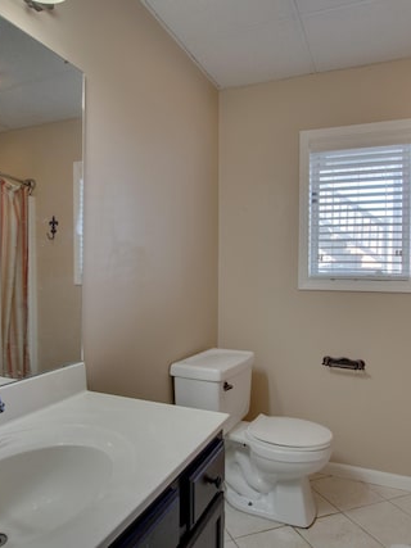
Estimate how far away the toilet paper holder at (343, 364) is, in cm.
225.2
